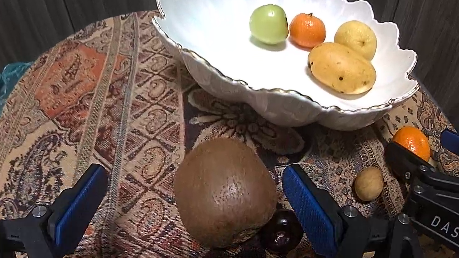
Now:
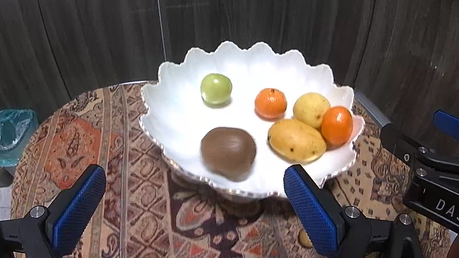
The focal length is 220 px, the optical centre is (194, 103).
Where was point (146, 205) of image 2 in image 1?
[153, 132]
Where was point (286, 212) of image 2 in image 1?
[335, 153]
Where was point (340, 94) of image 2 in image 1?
[382, 29]
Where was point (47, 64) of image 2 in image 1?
[57, 12]
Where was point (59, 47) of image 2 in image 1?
out of view
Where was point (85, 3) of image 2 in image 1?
out of view
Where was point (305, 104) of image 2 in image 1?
[349, 27]
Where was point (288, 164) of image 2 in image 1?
[333, 95]
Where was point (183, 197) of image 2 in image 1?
[203, 122]
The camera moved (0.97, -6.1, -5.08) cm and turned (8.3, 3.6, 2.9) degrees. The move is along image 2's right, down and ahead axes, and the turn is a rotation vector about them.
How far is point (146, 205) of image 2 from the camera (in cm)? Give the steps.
Match in image 1: (153, 132)
Lens distortion: too large to triangulate
Depth by eye ≈ 21.8 cm
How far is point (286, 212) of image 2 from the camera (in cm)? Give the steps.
Match in image 1: (335, 153)
Lens distortion: too large to triangulate
Depth by eye ≈ 20.0 cm
